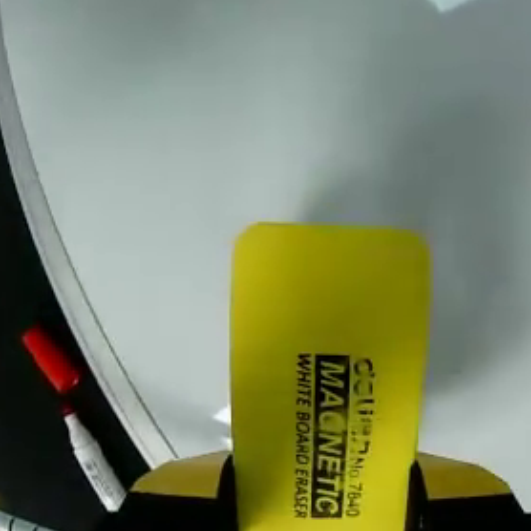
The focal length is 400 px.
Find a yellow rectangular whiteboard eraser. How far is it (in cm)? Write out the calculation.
Pixel: (331, 302)
Opposite edges: (232, 410), (419, 410)
Size in the image = 419 - 232 = 187 px
True size ≈ 4.3 cm
Depth = focal length × true size / size in the image = 400 × 4.3 / 187 = 9.2 cm
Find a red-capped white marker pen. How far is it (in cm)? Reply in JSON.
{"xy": [50, 360], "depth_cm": 17.2}
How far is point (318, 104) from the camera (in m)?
0.163
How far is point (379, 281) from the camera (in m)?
0.089
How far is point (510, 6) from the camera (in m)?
0.155
